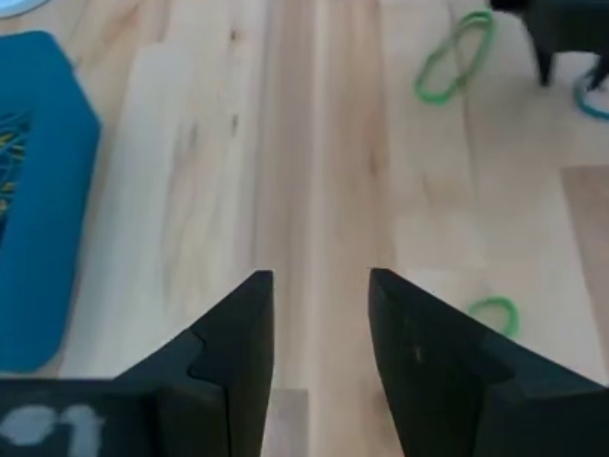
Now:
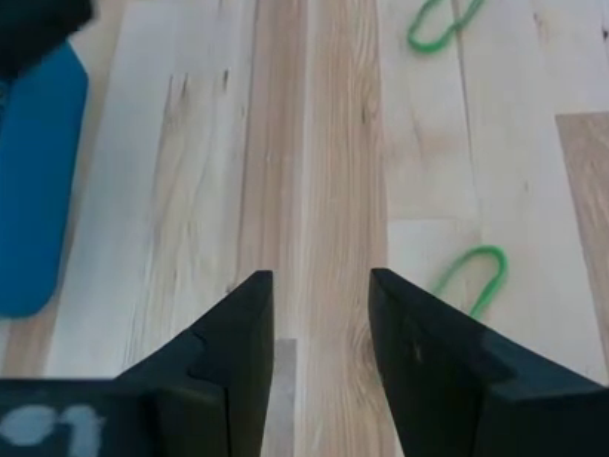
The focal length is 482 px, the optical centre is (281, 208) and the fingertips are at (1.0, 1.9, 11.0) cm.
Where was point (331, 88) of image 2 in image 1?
[339, 135]
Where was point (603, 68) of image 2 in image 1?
[607, 126]
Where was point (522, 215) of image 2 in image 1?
[530, 266]
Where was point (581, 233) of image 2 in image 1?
[588, 285]
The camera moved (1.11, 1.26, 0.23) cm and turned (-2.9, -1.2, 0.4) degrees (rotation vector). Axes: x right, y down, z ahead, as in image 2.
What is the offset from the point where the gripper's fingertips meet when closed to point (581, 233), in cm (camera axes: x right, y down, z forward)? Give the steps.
In image 1: (588, 285)
Lens distortion: small
Corrected for the turn = (588, 285) rotated by (2.9, 1.2, -0.4) degrees = (601, 259)
Shift in y = 259 - 233 = 26 px
Pixels from centre = 259 - 208 = 51 px
Depth = (focal length * move down - pixels from centre * move ahead) / shift = (482 * 1.26 - 51 * 0.23) / 26 = (607.32 - 11.73) / 26 = 595.59 / 26 = 22.9 cm
Right of the camera = (x - centre x) * depth / focal length = (581 - 281) * 22.9 / 482 = 14.3 cm
Down from the camera = (y - centre y) * depth / focal length = (233 - 208) * 22.9 / 482 = 1.2 cm
Offset = (right, down, depth) - fingertips = (14.3, 1.2, 22.9) - (1.0, 1.9, 11.0) = (13.3, -0.7, 11.9) cm
Between the fingers? no
